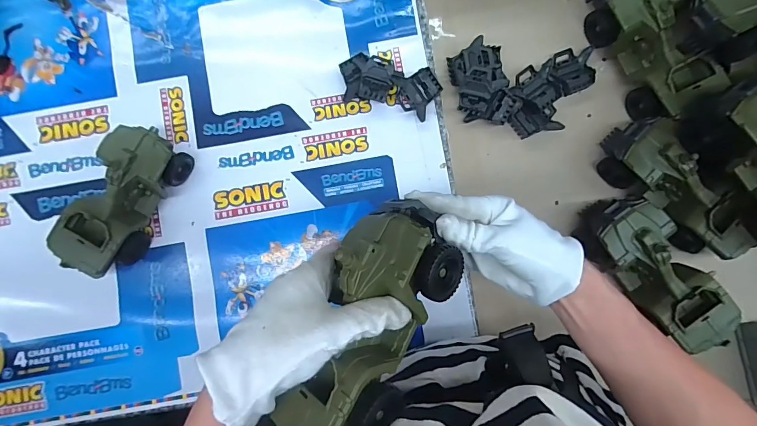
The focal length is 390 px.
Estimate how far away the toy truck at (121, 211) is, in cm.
48.5
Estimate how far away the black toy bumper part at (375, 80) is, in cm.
51.4
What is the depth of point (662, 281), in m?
0.429
